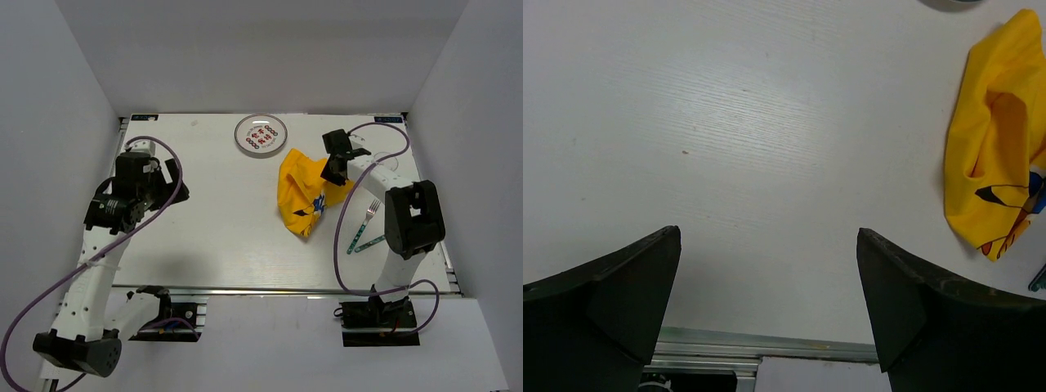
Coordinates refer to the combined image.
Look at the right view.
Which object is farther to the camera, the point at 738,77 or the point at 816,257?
the point at 816,257

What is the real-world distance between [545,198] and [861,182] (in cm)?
36.8

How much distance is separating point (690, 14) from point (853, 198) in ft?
0.962

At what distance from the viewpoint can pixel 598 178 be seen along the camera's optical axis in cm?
35.0

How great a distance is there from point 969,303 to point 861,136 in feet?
1.229

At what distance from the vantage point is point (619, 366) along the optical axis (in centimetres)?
9.5

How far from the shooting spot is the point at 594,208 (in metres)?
0.351

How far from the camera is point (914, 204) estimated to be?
1.451ft

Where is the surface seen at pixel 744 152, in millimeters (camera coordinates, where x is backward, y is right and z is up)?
(-383, -41, 55)

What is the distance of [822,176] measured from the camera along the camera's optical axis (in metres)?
0.408

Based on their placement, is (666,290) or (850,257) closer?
(666,290)

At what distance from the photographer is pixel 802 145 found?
1.311 ft

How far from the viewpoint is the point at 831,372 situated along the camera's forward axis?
0.427 meters

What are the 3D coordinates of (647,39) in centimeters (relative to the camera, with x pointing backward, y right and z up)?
(-35.1, -14.4, 17.6)

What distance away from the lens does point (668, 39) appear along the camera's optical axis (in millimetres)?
355

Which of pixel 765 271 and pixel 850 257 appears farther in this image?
pixel 850 257

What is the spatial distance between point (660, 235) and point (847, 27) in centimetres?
38.2

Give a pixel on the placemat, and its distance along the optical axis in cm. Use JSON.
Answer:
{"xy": [993, 156], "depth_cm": 44.8}
